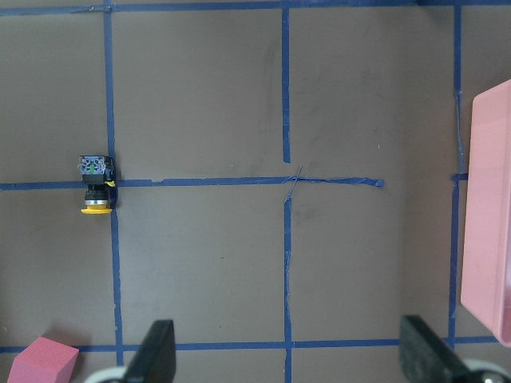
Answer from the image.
The pink tray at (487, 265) closer than 98 centimetres to the fingertips? True or false?
Answer: True.
